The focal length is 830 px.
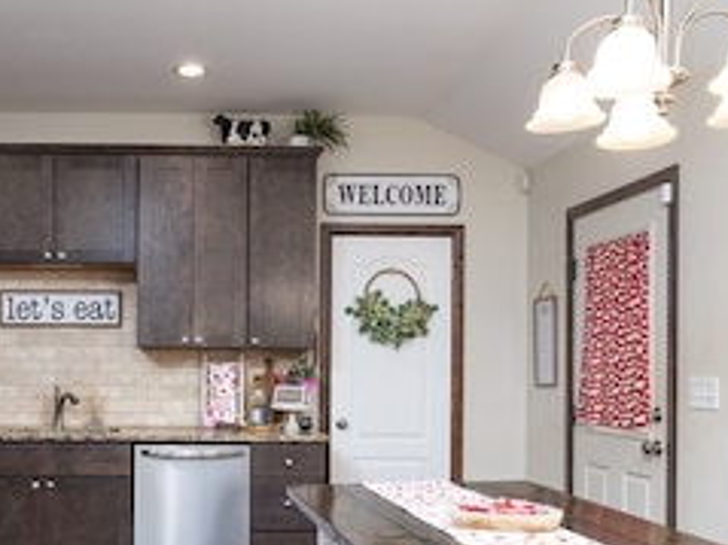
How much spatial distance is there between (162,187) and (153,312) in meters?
0.68

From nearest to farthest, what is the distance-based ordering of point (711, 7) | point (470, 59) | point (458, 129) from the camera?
point (711, 7) < point (470, 59) < point (458, 129)

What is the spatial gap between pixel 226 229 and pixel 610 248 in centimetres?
188

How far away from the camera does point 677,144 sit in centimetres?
380

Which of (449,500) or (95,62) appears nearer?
(449,500)

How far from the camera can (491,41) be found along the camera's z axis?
3.97 m

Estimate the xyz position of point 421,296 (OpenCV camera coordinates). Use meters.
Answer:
(0.29, 0.16, 5.06)

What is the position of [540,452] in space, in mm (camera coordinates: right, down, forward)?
(933, 1019, 4857)

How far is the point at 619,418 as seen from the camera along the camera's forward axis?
4.06 m

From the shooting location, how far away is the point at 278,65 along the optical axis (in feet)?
13.5

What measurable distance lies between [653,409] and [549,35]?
161 centimetres

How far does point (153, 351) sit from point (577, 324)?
224 centimetres

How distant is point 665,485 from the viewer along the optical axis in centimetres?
369

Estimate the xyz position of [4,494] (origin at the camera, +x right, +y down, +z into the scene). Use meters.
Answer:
(-1.80, 1.11, 3.83)

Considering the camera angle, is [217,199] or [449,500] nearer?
[449,500]

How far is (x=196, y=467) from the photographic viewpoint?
405cm

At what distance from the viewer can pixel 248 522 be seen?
4.11 m

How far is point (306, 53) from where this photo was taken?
3.98 meters

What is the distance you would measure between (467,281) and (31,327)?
8.30ft

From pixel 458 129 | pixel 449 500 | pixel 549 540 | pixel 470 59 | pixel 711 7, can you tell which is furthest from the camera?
pixel 458 129

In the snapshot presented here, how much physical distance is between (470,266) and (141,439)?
2.20 m

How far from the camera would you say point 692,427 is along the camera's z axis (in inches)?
140
